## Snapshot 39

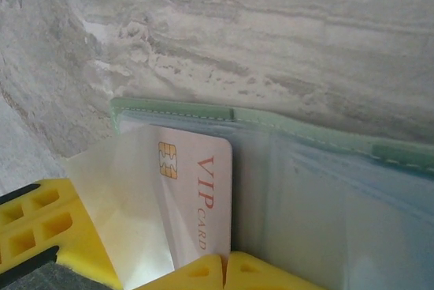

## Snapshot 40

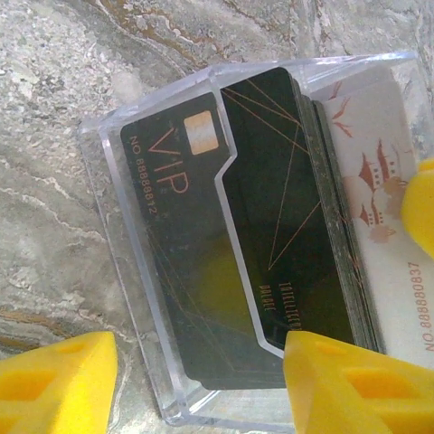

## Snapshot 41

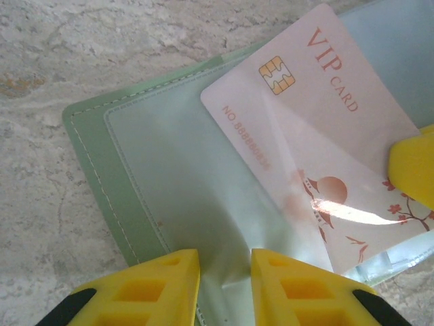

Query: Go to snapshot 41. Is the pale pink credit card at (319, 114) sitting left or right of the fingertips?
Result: right
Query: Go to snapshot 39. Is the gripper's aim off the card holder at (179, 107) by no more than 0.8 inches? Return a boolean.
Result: false
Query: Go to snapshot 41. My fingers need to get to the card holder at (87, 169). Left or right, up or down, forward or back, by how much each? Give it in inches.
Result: left: 1.9 inches, up: 1.2 inches, forward: 0.5 inches
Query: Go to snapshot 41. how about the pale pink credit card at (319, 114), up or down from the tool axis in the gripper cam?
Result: up
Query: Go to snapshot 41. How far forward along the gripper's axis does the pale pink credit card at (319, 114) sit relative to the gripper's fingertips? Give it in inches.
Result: 0.9 inches
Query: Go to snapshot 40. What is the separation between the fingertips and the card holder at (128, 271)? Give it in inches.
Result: 1.5 inches
